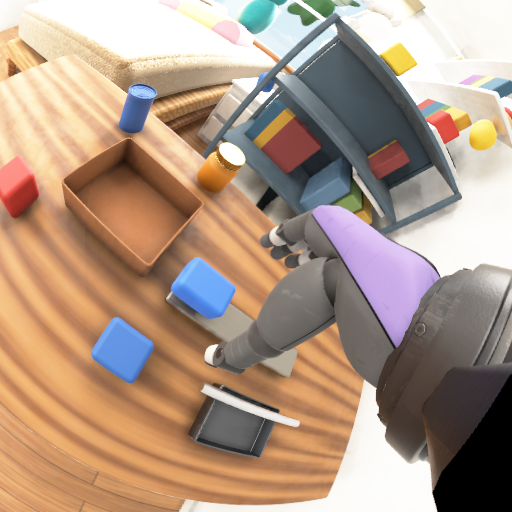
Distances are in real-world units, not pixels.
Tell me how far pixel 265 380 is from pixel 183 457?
0.20 meters

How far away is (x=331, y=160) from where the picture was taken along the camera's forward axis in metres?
1.21

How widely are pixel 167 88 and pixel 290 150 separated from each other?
0.76m

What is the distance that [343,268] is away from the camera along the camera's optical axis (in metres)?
0.07

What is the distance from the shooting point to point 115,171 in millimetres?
303

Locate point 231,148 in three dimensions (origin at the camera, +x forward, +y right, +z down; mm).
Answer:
(371, -46, -200)

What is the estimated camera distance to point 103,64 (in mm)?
484

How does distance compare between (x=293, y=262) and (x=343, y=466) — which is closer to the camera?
(x=293, y=262)

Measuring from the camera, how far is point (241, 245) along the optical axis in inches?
16.82

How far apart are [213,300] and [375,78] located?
1289 mm

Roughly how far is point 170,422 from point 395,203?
4.725ft

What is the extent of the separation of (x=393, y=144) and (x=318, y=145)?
0.45 meters

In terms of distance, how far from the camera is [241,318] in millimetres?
336

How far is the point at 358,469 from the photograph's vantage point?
375 mm

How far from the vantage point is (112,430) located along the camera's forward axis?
178 mm

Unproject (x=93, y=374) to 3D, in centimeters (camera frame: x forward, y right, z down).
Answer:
(19.8, -21.1, 15.4)

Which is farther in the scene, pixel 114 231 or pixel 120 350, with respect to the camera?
pixel 114 231

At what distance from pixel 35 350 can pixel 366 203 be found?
1349mm

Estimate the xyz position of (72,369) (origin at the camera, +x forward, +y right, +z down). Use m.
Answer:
(0.181, -0.235, 0.145)

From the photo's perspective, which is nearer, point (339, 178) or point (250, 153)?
point (339, 178)

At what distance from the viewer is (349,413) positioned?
0.46 meters

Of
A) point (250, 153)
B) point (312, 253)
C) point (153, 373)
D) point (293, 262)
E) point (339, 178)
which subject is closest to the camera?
point (312, 253)

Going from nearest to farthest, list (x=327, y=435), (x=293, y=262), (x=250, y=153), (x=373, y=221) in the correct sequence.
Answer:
(x=293, y=262) < (x=327, y=435) < (x=250, y=153) < (x=373, y=221)
